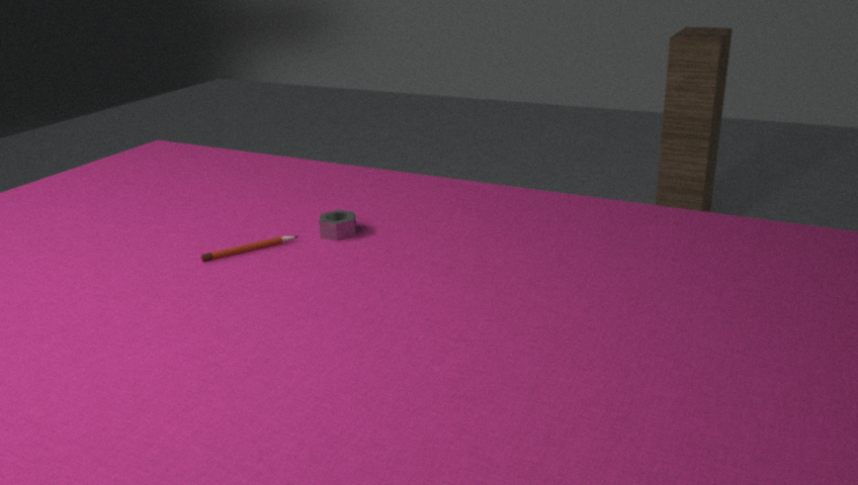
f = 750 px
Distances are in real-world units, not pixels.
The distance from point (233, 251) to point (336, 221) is 11.3 cm.
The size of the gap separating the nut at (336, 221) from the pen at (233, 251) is 2.4 cm.
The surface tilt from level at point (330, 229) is 90 deg.
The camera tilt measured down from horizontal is 23 deg.
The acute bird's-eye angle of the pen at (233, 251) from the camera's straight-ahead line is 62 deg.
